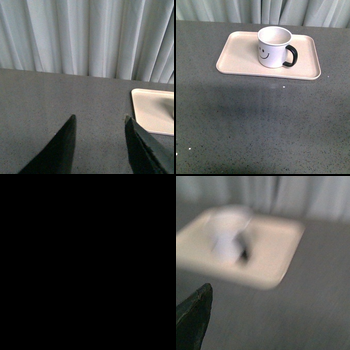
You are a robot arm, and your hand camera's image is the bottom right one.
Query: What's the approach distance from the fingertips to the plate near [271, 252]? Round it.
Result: 27 cm
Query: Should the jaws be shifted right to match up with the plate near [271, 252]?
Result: no
